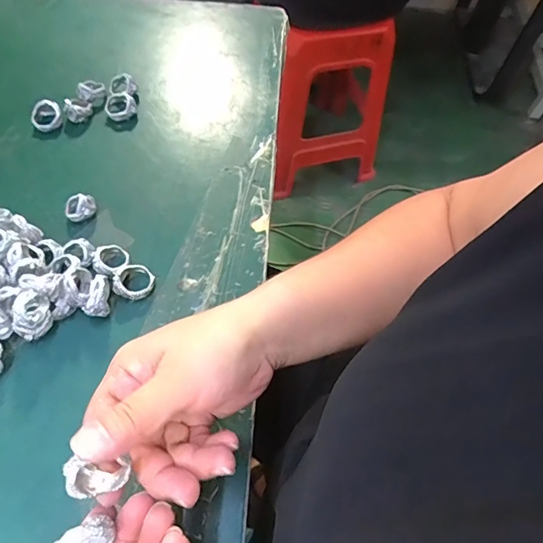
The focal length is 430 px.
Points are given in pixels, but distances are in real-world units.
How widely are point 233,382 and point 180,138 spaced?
0.285 metres

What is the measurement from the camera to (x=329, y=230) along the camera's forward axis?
1.283m

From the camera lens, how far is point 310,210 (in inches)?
51.40

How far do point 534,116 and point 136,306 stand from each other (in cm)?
191.8

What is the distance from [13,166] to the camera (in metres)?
0.395

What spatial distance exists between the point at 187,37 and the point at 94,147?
19.2 cm

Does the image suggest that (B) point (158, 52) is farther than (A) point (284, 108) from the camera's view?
No

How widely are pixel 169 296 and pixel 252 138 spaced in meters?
0.189

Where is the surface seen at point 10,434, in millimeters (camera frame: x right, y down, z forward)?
(-171, 107, 281)

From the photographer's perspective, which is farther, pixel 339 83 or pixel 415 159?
pixel 415 159

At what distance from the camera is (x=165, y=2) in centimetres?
54.7

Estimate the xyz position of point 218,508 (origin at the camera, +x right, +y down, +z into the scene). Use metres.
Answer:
(-0.033, 0.147, 0.266)

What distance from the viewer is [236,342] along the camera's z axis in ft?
0.739

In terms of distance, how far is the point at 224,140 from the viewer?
16.63 inches

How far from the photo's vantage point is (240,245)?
0.367m

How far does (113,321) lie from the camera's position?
324 millimetres

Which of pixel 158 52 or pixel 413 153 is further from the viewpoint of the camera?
pixel 413 153

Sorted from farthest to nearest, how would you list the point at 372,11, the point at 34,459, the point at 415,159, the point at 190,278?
the point at 415,159 > the point at 372,11 > the point at 190,278 > the point at 34,459

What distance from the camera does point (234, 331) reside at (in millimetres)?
228

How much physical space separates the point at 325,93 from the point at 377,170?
343mm

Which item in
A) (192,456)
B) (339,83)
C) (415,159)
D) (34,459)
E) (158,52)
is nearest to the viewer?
(192,456)

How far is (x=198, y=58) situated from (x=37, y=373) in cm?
37.3

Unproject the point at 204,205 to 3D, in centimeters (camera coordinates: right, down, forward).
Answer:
(-6.0, -6.0, 38.5)
